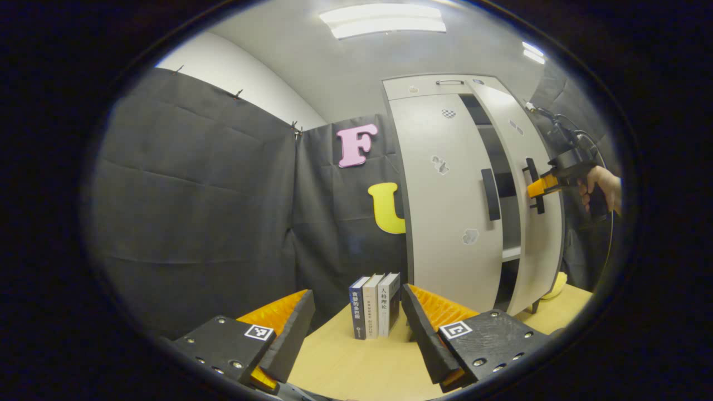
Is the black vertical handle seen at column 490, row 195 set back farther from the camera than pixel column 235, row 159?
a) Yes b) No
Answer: b
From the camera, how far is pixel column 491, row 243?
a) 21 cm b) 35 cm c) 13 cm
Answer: b
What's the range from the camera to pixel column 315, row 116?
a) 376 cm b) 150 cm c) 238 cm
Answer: c
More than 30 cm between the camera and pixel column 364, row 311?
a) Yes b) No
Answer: a
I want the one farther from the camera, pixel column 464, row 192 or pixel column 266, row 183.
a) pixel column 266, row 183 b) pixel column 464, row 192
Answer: a
